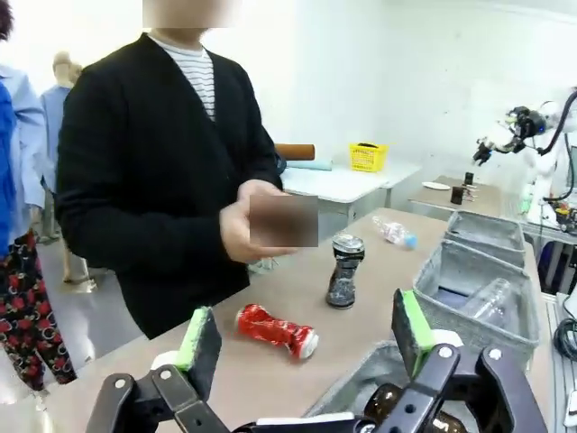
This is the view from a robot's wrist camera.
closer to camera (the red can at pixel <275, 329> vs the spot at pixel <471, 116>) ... red can at pixel <275, 329>
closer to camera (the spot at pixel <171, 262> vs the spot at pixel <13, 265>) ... spot at pixel <171, 262>
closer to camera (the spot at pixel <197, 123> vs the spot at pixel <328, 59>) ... spot at pixel <197, 123>
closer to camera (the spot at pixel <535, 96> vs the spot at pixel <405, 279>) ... spot at pixel <405, 279>
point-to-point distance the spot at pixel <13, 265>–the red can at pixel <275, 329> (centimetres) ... 91.6
